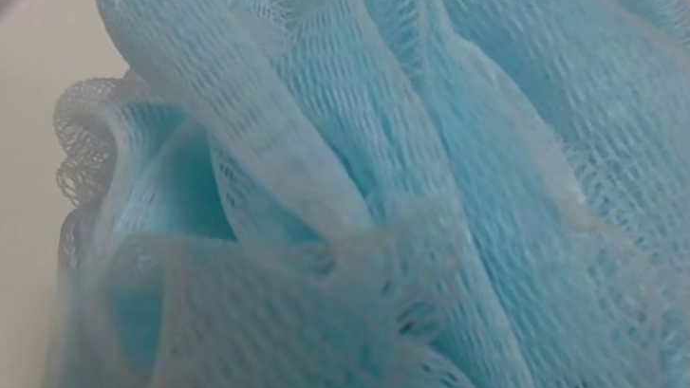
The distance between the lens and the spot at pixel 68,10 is 34.0 cm.
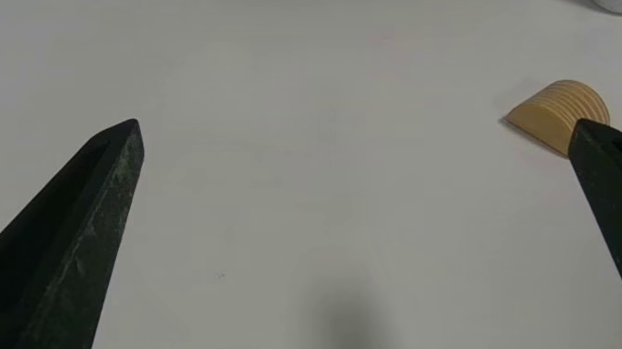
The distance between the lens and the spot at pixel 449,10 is 35.0 cm.
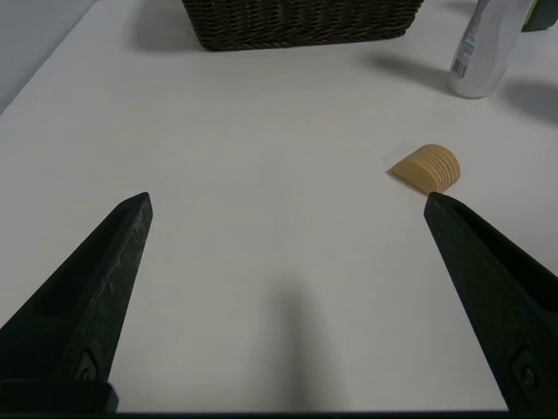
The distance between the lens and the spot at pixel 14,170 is 27.5 cm.
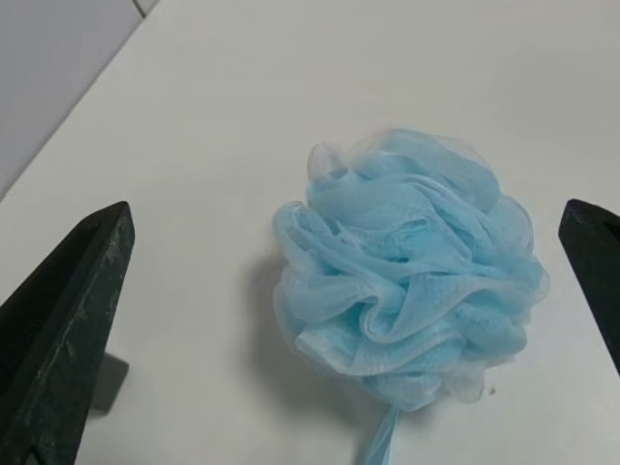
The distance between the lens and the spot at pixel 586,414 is 32.7 cm.
